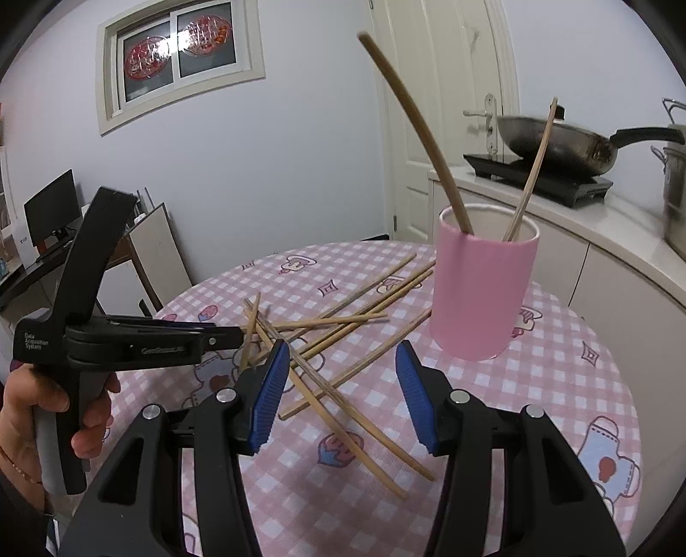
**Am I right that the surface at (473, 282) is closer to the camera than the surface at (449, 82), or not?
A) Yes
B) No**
A

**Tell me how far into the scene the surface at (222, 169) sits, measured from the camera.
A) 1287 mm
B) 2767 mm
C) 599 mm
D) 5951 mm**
A

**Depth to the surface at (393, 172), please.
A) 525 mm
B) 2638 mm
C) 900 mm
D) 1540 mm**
D

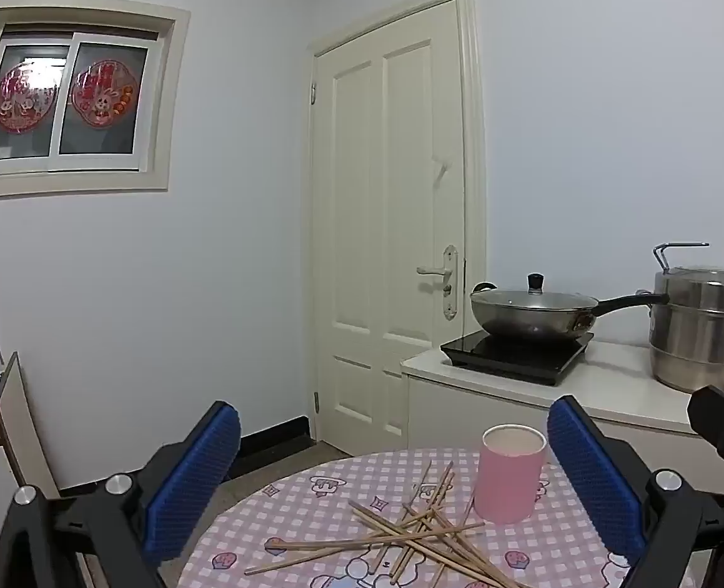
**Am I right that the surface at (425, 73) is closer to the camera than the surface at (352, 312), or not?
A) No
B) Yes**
B

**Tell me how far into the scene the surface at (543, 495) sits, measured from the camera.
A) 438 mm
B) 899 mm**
A

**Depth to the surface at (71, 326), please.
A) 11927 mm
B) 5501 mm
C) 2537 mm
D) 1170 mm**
D

